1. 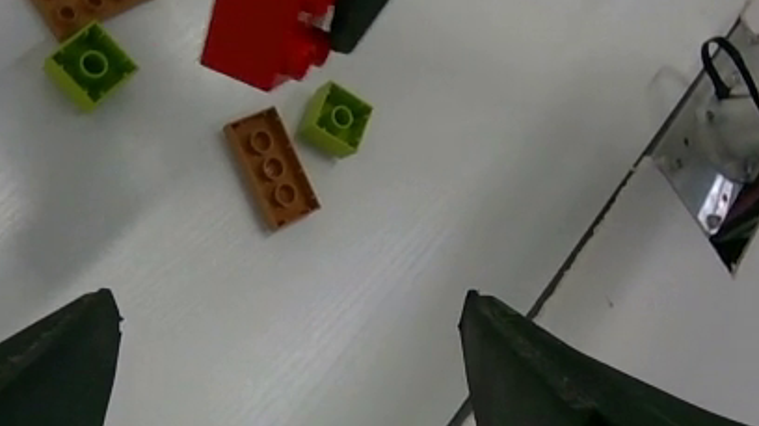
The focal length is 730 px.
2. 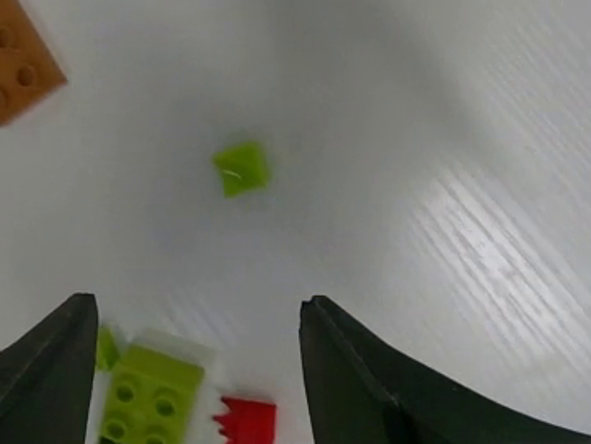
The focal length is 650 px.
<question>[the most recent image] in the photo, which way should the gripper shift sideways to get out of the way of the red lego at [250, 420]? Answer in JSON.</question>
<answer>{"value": "left"}</answer>
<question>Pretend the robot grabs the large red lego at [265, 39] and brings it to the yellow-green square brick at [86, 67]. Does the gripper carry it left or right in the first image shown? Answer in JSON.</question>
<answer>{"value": "left"}</answer>
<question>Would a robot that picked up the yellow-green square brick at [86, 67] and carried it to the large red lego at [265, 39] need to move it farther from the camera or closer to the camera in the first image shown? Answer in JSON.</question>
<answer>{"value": "closer"}</answer>
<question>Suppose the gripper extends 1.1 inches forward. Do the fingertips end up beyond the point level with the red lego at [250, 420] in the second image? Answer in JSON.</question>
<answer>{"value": true}</answer>
